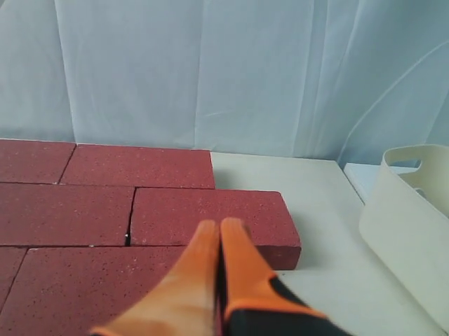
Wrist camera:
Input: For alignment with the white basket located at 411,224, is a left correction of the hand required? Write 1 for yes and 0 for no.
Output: 0
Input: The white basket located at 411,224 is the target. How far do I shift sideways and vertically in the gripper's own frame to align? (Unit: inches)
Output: Right by 10 in / down by 7 in
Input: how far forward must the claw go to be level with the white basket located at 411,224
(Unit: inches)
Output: About 11 in
